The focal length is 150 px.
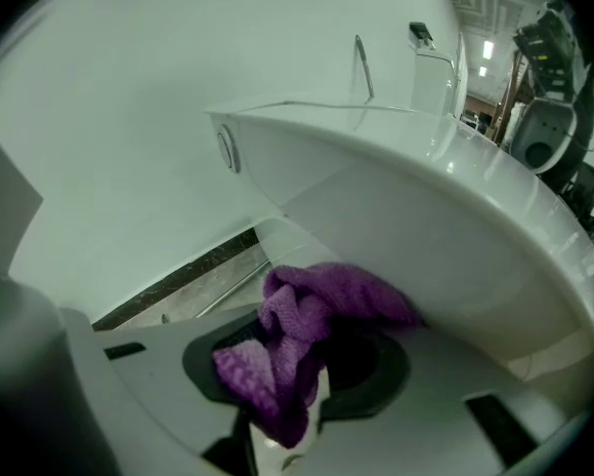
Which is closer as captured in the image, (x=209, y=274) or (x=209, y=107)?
(x=209, y=107)

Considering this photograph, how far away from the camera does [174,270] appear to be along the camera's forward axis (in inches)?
18.80

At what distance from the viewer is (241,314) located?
8.5cm

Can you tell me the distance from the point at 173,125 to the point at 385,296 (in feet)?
1.596

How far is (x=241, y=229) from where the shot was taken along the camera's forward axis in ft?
1.920

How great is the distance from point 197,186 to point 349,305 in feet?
1.562

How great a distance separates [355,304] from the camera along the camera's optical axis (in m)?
0.084

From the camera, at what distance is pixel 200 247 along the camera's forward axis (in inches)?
20.10

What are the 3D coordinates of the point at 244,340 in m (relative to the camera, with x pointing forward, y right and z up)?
(0.069, -0.026, -0.052)

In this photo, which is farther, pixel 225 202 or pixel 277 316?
pixel 225 202

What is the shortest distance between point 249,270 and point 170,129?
0.524m

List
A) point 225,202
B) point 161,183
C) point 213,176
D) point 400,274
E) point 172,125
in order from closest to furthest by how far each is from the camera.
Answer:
point 400,274
point 172,125
point 161,183
point 213,176
point 225,202

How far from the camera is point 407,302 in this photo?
0.262 feet

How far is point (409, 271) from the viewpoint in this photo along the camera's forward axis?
7.1 centimetres

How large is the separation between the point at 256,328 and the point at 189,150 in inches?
17.42

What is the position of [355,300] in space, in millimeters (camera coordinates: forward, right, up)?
(85, 34, -36)

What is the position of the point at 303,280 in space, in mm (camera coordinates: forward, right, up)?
(93, 4, -26)

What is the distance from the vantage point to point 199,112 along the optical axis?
0.270 m

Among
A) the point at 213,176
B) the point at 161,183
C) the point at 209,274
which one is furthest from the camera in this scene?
the point at 209,274

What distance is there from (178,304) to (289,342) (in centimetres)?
65.2

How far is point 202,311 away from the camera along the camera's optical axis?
0.470 metres

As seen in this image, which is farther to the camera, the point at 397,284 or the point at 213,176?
the point at 213,176
